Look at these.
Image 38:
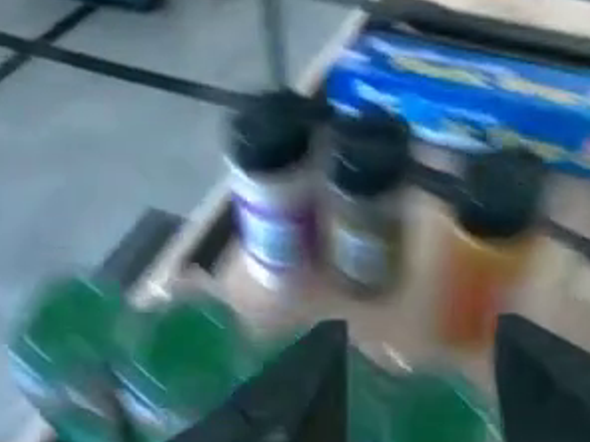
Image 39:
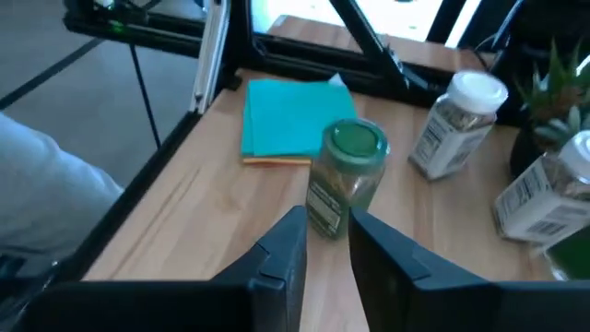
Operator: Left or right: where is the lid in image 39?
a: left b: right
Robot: b
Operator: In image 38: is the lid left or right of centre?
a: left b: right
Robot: b
